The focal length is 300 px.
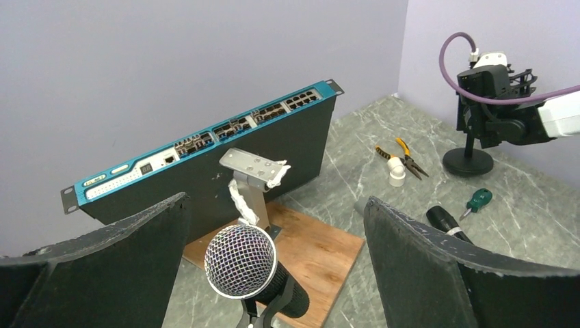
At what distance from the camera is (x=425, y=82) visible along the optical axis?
93.3cm

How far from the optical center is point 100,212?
439 millimetres

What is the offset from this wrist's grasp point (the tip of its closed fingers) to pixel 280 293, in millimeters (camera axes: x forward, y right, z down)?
(103, -2, 92)

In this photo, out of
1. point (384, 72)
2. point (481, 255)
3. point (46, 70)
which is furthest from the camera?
point (384, 72)

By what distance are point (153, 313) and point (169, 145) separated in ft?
1.291

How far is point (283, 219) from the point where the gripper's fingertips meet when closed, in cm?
55.1

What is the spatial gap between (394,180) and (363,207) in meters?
0.112

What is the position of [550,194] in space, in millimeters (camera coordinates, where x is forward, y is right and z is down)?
(658, 589, 64)

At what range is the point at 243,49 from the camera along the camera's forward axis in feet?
2.223

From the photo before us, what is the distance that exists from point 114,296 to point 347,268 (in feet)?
1.810

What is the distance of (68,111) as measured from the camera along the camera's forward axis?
56.5cm

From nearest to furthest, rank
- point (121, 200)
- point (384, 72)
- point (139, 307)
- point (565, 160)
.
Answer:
1. point (139, 307)
2. point (121, 200)
3. point (565, 160)
4. point (384, 72)

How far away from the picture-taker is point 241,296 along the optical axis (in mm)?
199

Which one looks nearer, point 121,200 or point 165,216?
point 165,216

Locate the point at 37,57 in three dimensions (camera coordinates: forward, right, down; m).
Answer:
(0.497, -0.429, -0.185)

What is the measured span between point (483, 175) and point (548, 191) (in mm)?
130

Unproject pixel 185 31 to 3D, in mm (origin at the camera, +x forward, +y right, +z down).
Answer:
(594, -210, -272)

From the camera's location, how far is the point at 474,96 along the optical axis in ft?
1.575

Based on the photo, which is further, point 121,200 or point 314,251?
point 314,251

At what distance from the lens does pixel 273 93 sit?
2.587 feet

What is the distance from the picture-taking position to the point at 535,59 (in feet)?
2.128

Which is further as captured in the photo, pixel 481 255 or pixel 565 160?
pixel 565 160

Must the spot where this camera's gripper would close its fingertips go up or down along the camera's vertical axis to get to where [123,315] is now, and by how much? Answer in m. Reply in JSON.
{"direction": "down", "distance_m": 0.028}

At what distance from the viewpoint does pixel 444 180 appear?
0.728 meters

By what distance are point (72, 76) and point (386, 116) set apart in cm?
82.4

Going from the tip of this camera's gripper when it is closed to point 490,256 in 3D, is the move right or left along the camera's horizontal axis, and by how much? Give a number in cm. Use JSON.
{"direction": "right", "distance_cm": 5.8}

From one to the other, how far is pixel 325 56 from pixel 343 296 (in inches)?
23.85
